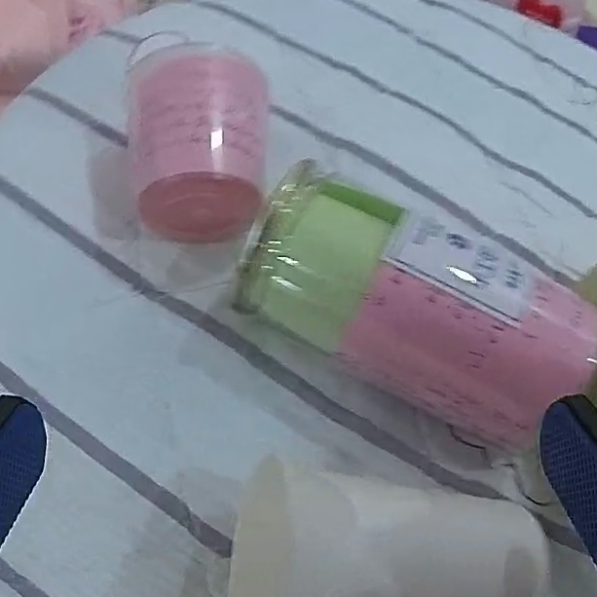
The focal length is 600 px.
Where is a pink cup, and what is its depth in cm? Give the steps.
Location: (196, 98)
Endpoints: (197, 44), (197, 242)
Span in the image = 242 - 44 = 198 px
True span: about 8.6 cm
Depth = focal length * true span / span in the image = 600 * 8.6 / 198 = 26.1 cm
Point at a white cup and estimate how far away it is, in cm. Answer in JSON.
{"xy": [348, 574], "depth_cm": 12.9}
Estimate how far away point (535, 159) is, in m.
0.334
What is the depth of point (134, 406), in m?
0.213
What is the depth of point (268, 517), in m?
0.153
